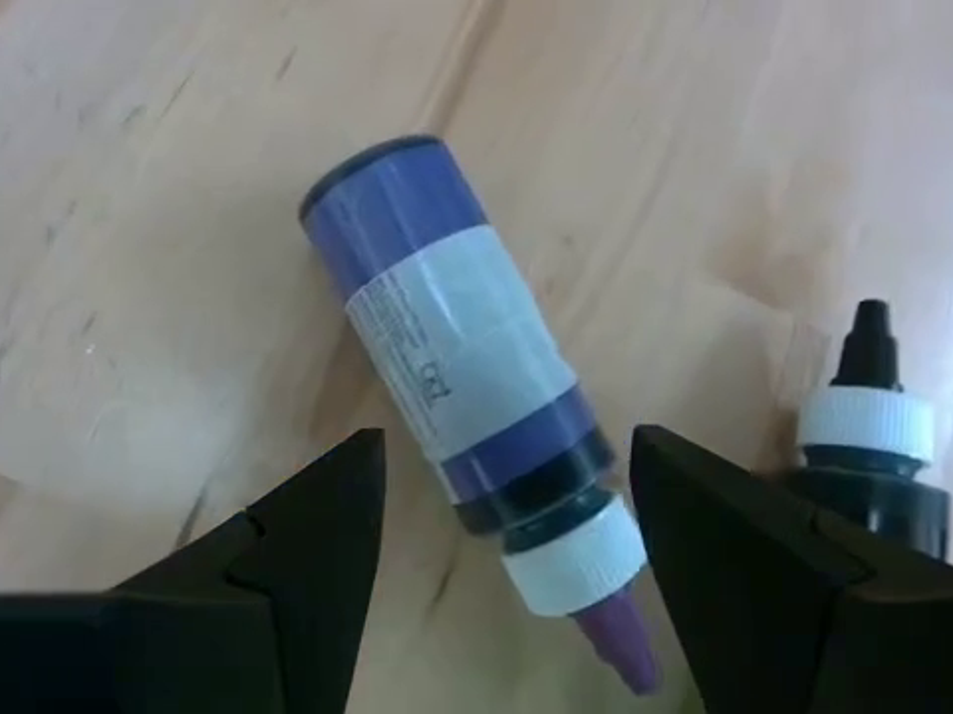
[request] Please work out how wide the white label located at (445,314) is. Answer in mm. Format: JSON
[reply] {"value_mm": 33}
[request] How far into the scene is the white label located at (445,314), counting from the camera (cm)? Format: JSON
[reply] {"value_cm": 12.0}
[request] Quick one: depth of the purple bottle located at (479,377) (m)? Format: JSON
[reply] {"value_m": 0.120}
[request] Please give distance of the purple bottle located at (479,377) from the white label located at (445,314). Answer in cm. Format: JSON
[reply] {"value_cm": 1.3}
